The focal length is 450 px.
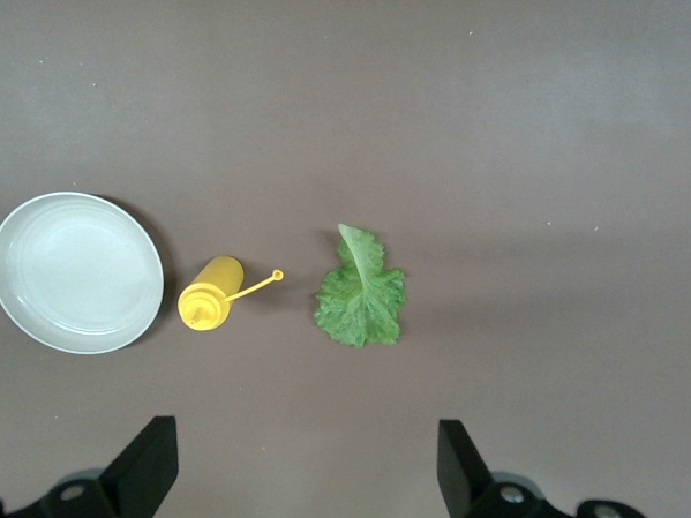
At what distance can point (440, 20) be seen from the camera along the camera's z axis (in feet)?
1.674

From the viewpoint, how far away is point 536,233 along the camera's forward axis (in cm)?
57.2

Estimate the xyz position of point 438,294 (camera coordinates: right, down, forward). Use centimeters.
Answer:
(12.1, 4.7, 58.1)

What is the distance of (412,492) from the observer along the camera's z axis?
64.4 centimetres

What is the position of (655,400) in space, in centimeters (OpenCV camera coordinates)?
(44.7, 20.5, 63.8)

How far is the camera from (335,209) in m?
0.548

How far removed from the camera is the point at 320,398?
0.602 m

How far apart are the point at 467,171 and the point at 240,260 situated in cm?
30.0

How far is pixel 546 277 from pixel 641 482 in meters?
0.374

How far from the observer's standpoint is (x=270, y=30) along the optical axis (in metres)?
0.500

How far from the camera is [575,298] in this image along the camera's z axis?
59.5 centimetres

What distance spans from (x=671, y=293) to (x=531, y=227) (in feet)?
0.741

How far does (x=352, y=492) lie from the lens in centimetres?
63.7

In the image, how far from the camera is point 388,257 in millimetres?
566

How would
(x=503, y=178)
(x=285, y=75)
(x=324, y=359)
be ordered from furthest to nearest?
(x=324, y=359) > (x=503, y=178) > (x=285, y=75)

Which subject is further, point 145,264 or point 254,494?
point 254,494

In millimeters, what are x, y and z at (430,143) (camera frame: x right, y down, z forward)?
(102, -138, 539)

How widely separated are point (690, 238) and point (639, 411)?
25.5cm

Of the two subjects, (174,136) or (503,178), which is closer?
(174,136)

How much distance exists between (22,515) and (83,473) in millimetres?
621

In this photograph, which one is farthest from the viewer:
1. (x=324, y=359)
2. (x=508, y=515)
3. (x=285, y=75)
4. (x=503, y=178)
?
(x=324, y=359)

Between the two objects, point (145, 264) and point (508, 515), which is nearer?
point (508, 515)

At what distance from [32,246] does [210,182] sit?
22.5 centimetres
